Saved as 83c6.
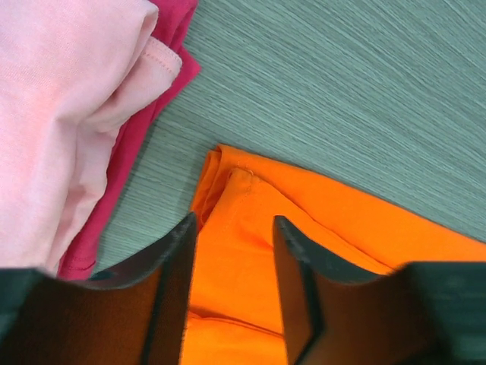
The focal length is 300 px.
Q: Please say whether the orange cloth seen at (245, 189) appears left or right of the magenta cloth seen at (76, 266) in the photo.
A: right
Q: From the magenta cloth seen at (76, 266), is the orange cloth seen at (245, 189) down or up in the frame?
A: up
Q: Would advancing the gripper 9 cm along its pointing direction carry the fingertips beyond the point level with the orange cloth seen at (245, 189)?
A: yes
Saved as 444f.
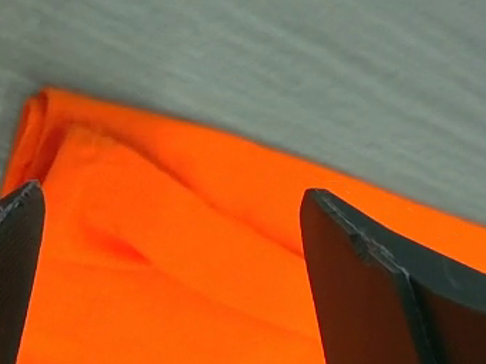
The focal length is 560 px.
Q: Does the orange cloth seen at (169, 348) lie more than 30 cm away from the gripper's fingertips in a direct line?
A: no
